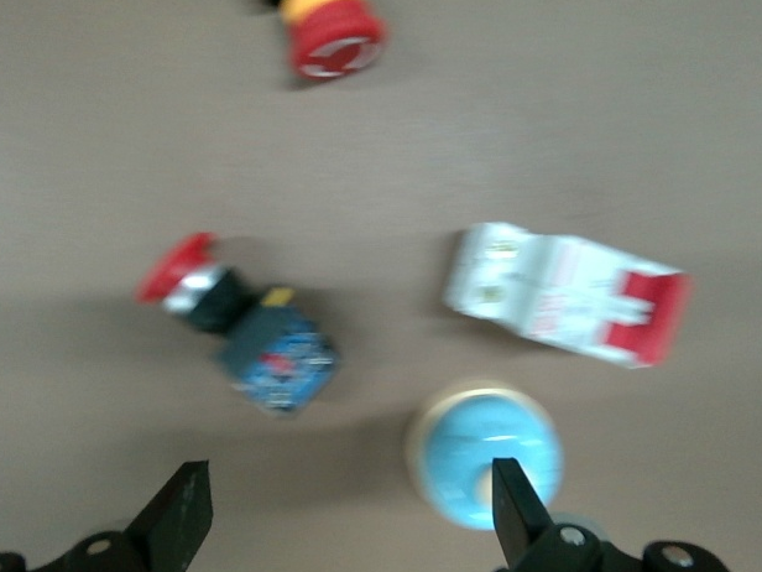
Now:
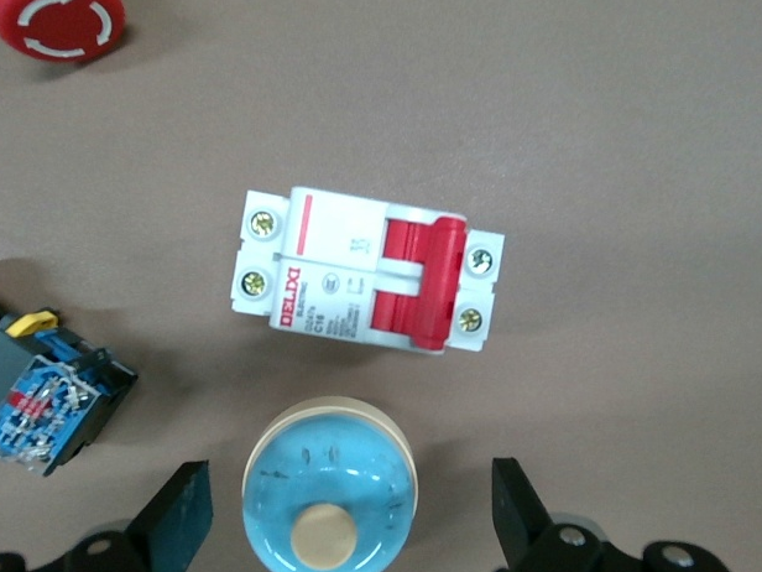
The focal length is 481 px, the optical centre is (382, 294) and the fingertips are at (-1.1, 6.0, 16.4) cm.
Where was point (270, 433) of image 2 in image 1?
[445, 405]
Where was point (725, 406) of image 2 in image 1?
out of view
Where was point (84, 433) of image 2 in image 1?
[317, 391]
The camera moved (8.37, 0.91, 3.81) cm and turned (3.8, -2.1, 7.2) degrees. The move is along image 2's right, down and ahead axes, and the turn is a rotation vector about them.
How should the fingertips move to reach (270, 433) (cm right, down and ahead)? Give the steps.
In image 1: (445, 405)
Lens distortion: small
Without the rotation = (445, 405) rotated by (-3.8, 2.1, -7.2) degrees = (480, 430)
Shift in x = 480 - 270 = 210 px
Pixels from centre = 480 - 382 = 98 px
Depth = (focal length * move right - pixels from centre * move ahead) / shift = (481 * 8.37 - 98 * 3.81) / 210 = (4025.97 - 373.38) / 210 = 3652.59 / 210 = 17.4 cm
Right of the camera = (x - centre x) * depth / focal length = (270 - 382) * 17.4 / 481 = -4.1 cm
Down from the camera = (y - centre y) * depth / focal length = (433 - 294) * 17.4 / 481 = 5.0 cm
From the fingertips = (right, down, depth) - fingertips = (-4.1, 5.0, 17.4) - (-1.1, 6.0, 16.4) = (-3.0, -1.0, 1.0) cm
Between the fingers? maybe
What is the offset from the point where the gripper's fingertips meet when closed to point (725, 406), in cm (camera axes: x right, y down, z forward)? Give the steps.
In image 1: out of view, so can't triangulate
Depth ≈ 18.8 cm
Right of the camera ≈ 13.6 cm
Down from the camera ≈ 4.5 cm
From the fingertips = (right, down, depth) - fingertips = (13.6, 4.5, 18.8) - (-1.1, 6.0, 16.4) = (14.7, -1.5, 2.4) cm
Between the fingers? no
